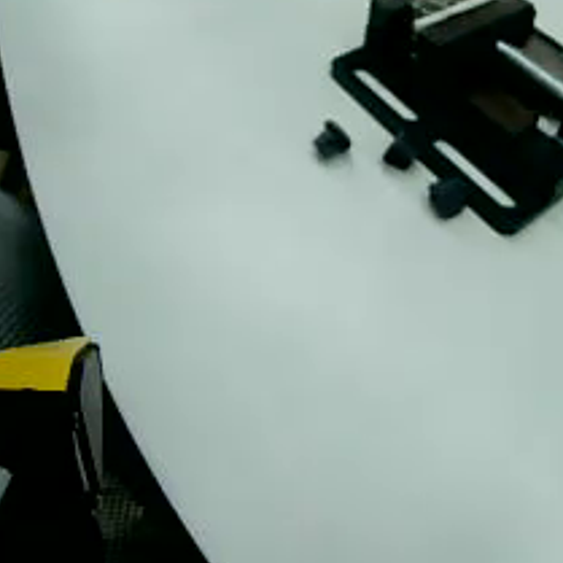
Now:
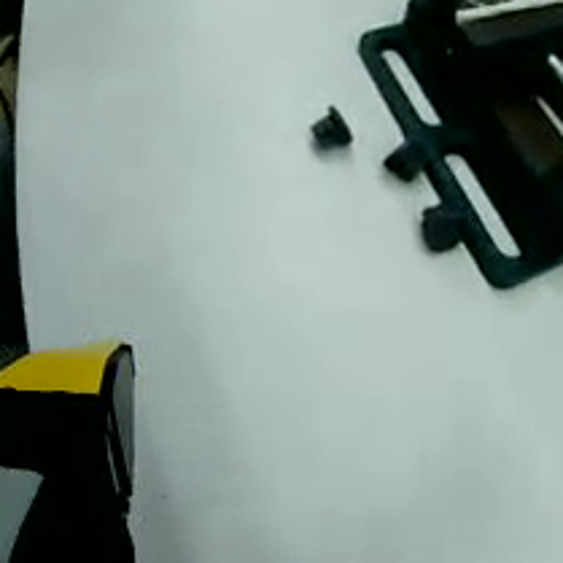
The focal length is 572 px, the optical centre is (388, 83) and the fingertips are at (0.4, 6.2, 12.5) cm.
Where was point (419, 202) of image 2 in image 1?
[421, 182]
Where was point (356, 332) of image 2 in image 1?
[399, 296]
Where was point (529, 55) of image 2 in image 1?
[481, 45]
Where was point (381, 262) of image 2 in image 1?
[399, 238]
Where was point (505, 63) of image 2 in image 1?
[462, 56]
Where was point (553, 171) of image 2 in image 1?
[525, 131]
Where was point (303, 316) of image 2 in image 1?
[349, 294]
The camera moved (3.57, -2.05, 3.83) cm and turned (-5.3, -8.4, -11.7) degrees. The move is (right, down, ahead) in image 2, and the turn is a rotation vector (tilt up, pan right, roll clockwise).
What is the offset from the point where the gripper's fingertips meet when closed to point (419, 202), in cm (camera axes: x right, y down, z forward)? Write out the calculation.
Match in image 1: (421, 182)
Lens distortion: small
Corrected for the turn = (421, 182) rotated by (5.3, 8.4, 11.7) degrees = (489, 143)
Disparity in x = 489 - 419 = 70 px
Pixels from centre = 489 - 388 = 101 px
Depth = (focal length * move right - pixels from centre * move ahead) / disparity = (572 * 3.57 - 101 * 3.83) / 70 = (2042.04 - 386.83) / 70 = 1655.21 / 70 = 23.6 cm
Right of the camera = (x - centre x) * depth / focal length = (419 - 388) * 23.6 / 572 = 1.3 cm
Down from the camera = (y - centre y) * depth / focal length = (202 - 83) * 23.6 / 572 = 4.9 cm
Offset = (right, down, depth) - fingertips = (1.3, 4.9, 23.6) - (0.4, 6.2, 12.5) = (0.9, -1.3, 11.1) cm
Between the fingers? no
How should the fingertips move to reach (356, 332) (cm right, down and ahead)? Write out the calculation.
Match in image 1: (399, 296)
Lens distortion: large, but it mostly cancels out here
Corrected for the turn = (399, 296) rotated by (5.3, 8.4, 11.7) degrees = (444, 246)
Disparity in x = 444 - 356 = 88 px
Pixels from centre = 444 - 388 = 56 px
Depth = (focal length * move right - pixels from centre * move ahead) / disparity = (572 * 3.57 - 56 * 3.83) / 88 = (2042.04 - 214.48) / 88 = 1827.56 / 88 = 20.8 cm
Right of the camera ~ -1.2 cm
Down from the camera ~ 9.7 cm
Offset = (right, down, depth) - fingertips = (-1.2, 9.7, 20.8) - (0.4, 6.2, 12.5) = (-1.6, 3.5, 8.3) cm
Between the fingers? no
